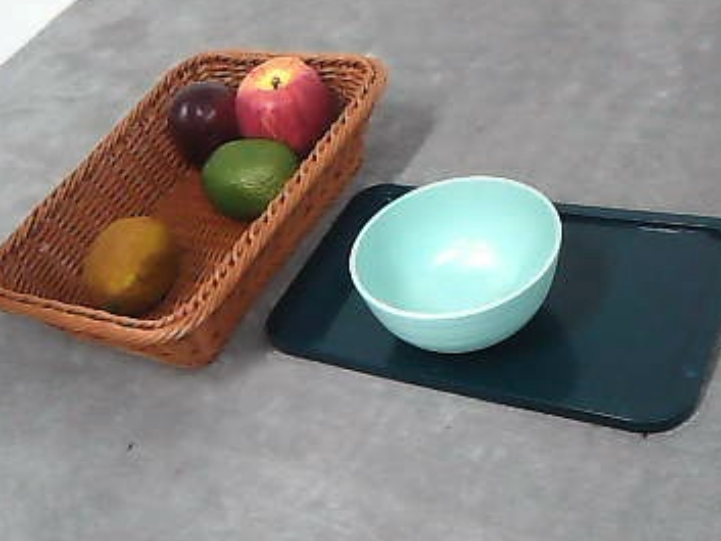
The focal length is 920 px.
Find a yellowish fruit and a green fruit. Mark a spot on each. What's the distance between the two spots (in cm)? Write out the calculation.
Yellowish fruit: at (133, 262), depth ≈ 59.9 cm
Green fruit: at (248, 174), depth ≈ 63.0 cm
Difference across the image ≈ 9.7 cm
Depth difference = 63.0 - 59.9 = 3.1 cm
Straight-line distance = sqrt(difference across the image^2 + depth difference^2) = sqrt(9.7^2 + 3.1^2) = 10.2 cm
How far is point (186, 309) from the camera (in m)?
0.545
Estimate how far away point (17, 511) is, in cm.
56.0
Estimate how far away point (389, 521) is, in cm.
48.5
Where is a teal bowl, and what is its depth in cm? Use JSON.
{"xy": [456, 260], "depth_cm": 57.0}
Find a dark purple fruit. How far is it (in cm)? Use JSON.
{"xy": [201, 121], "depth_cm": 68.0}
